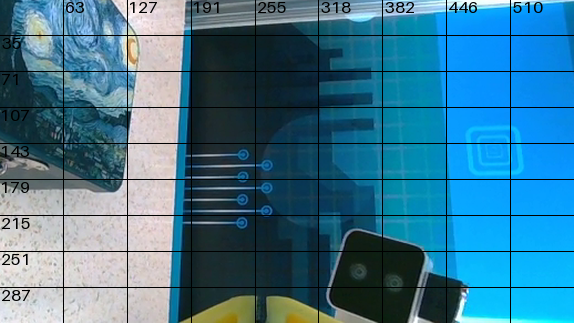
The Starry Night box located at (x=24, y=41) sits 190 mm from the gripper's fingertips.
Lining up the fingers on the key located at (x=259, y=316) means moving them 0 mm to the left and 11 mm up.
